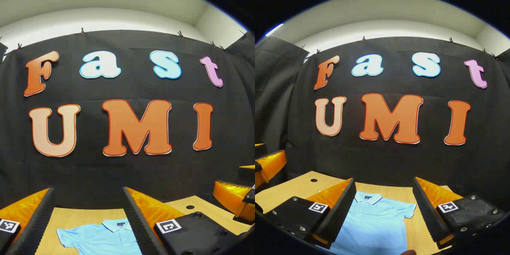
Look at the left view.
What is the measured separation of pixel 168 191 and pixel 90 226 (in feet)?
1.64

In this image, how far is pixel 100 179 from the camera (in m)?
0.69

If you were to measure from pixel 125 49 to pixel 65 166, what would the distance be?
941 millimetres

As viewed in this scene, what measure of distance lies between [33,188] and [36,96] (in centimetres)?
69.1

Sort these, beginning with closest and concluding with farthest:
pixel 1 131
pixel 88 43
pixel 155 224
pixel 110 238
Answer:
pixel 155 224 → pixel 110 238 → pixel 1 131 → pixel 88 43

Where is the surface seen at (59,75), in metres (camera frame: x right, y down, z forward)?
(-0.406, -0.387, 0.743)

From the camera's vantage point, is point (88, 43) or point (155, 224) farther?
point (88, 43)

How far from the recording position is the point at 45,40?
77.3 cm

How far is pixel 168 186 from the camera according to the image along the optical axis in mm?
737

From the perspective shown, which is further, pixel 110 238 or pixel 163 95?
pixel 163 95

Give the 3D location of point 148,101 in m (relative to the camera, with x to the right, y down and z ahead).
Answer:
(0.127, -0.164, 0.766)

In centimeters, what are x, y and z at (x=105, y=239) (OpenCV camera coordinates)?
(-4.6, 52.5, 38.7)

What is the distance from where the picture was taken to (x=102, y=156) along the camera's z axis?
0.71 meters

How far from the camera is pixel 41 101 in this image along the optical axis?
2.348 feet

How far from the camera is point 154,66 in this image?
31.66 inches

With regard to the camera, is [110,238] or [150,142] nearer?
[110,238]

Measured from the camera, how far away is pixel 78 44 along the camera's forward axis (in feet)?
2.58

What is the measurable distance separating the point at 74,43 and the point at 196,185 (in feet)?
4.60

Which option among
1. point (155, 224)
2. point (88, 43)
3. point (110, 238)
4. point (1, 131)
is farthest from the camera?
point (88, 43)

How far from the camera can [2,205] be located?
446 millimetres

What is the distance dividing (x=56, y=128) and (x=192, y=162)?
85.1 cm

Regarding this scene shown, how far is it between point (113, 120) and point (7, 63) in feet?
3.45

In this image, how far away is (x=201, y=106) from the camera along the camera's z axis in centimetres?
78.6
